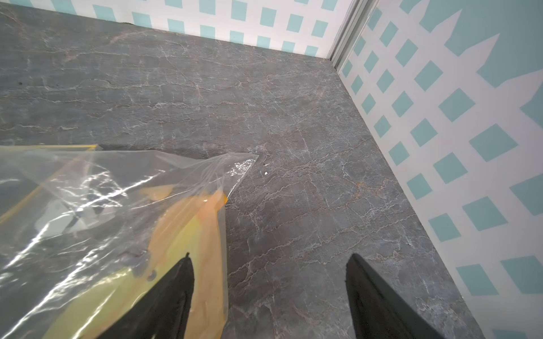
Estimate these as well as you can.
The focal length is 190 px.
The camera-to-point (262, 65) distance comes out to 36.6 centimeters.
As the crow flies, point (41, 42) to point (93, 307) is 34.4 centimeters.
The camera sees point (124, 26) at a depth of 33.1 centimeters.
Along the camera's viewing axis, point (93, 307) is 13.4 centimeters out.
